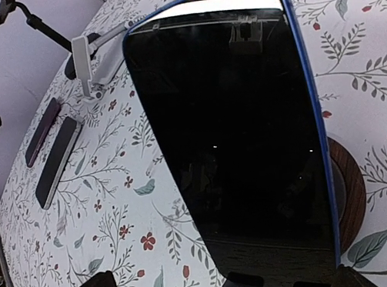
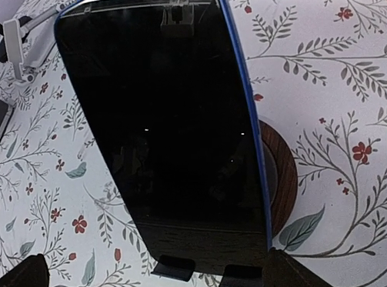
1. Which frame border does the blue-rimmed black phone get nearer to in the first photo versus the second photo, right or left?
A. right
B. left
A. right
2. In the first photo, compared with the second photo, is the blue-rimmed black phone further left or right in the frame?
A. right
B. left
A. right
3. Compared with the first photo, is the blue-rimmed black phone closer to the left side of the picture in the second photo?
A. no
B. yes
B. yes
